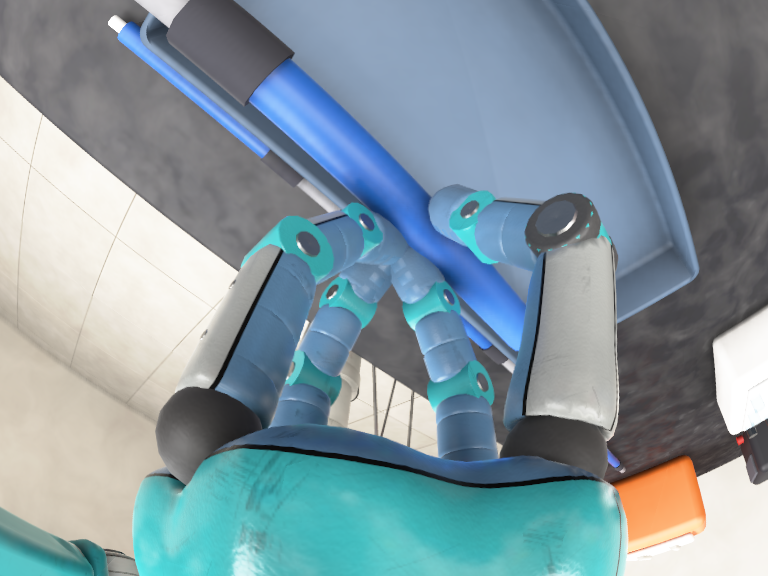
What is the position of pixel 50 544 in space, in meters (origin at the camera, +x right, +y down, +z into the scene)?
(-0.284, 0.219, 0.186)

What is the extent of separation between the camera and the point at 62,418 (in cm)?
204.2

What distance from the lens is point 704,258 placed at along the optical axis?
280 mm

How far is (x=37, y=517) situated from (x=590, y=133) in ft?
10.75

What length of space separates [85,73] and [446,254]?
11.95 inches

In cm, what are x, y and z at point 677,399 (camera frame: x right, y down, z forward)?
(45.1, 17.1, 45.5)

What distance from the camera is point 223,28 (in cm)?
7.3

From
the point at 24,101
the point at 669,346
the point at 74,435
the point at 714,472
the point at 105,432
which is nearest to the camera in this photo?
the point at 669,346

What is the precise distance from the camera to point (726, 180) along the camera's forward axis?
22.4cm

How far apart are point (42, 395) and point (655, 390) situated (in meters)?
3.37

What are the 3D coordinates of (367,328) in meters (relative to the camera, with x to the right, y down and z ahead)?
(-0.016, 0.039, 0.373)

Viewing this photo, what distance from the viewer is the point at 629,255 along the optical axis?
0.28 m

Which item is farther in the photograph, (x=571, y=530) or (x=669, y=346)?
(x=669, y=346)

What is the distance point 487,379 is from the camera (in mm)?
111

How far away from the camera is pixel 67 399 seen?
7.023 feet

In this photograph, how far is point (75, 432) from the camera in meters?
2.08

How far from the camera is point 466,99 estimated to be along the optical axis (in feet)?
0.69

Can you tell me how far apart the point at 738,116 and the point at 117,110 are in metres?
0.48

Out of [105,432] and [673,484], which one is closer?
[673,484]

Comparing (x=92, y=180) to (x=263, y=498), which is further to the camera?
(x=92, y=180)

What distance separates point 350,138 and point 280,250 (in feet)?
0.14

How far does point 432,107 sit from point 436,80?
0.02 metres

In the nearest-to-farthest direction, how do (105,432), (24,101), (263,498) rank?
(263,498) < (24,101) < (105,432)
